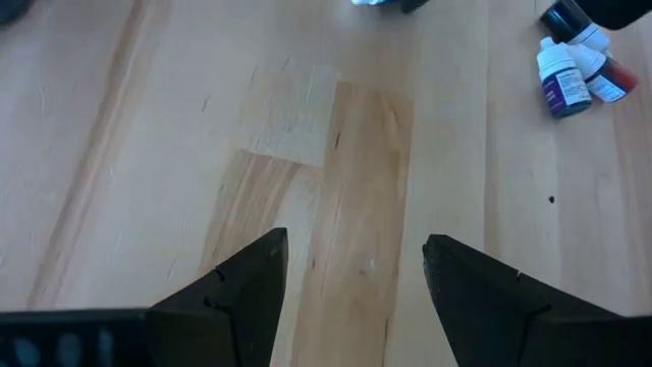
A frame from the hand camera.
1. Along the direction of approach, how far does the white cap seen at (x=555, y=60) lie ahead of the tips? (Unit: cm) Roughly is fine.
11 centimetres more.
2. Point the gripper at the white cap seen at (x=555, y=60): going by the camera picture, up or down?
Up, in the image.
3. The white cap seen at (x=555, y=60) sideways from the fingers: how far? (Unit: cm) Roughly is fine.
12 centimetres to the right, more or less.
